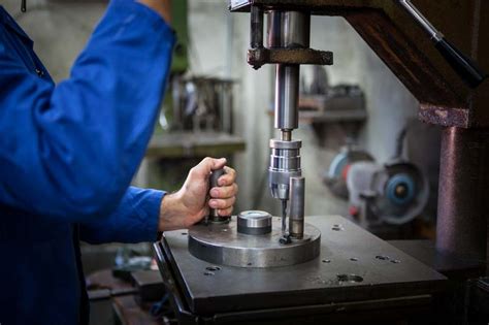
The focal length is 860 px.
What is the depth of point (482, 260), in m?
1.526
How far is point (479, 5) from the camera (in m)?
1.470
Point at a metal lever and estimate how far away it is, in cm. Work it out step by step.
Location: (215, 210)
Opposite edges: (216, 170), (216, 222)
Apparent span = 222 - 170 = 52 px
Physical span: about 9.1 cm
Distance from the camera = focal length * physical span / apparent span = 860 * 9.1 / 52 = 150.5 cm
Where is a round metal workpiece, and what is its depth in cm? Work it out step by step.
Location: (252, 246)
Opposite edges: (189, 242), (319, 249)
Apparent span = sqrt((319 - 189)^2 + (249 - 242)^2) = 130 px
Physical span: about 21.0 cm
Distance from the camera = focal length * physical span / apparent span = 860 * 21.0 / 130 = 138.9 cm
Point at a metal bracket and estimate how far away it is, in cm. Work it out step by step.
Location: (288, 57)
Opposite edges: (248, 57), (332, 57)
Apparent span = 332 - 248 = 84 px
Physical span: about 13.4 cm
Distance from the camera = focal length * physical span / apparent span = 860 * 13.4 / 84 = 137.2 cm
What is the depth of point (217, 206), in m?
1.511
